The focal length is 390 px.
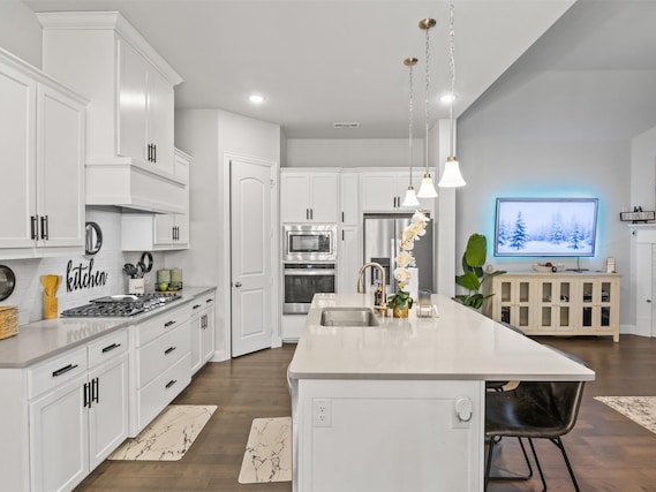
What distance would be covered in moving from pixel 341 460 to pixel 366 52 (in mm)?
2867

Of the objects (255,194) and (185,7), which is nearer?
(185,7)

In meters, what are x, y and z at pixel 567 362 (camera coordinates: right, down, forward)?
(0.98, 0.47, 1.59)

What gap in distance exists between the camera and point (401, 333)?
82.0 inches

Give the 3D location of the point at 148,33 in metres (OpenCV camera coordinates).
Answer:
(-1.31, -1.54, 2.89)

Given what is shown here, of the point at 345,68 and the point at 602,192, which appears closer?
the point at 345,68

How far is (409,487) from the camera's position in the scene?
5.04ft

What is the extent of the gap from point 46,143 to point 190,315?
6.29ft

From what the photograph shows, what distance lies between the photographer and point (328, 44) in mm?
2997

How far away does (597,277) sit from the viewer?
534 centimetres

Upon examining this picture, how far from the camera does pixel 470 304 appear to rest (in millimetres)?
5099

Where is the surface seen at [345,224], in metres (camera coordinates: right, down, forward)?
(0.23, -0.29, 5.22)

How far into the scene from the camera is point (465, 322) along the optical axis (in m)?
2.36

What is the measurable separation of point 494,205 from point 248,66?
13.4 feet

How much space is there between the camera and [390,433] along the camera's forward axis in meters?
1.54

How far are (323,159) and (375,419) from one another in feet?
15.8

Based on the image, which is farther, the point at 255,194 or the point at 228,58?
the point at 255,194

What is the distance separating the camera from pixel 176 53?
3177 millimetres

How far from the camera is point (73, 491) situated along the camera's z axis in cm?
218

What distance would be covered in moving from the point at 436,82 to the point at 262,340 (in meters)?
3.51

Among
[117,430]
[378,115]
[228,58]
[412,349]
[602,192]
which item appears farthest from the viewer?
[602,192]

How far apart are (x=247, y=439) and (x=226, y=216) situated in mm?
2550

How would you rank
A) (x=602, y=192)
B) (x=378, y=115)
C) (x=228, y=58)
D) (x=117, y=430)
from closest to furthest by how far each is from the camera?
(x=117, y=430), (x=228, y=58), (x=378, y=115), (x=602, y=192)
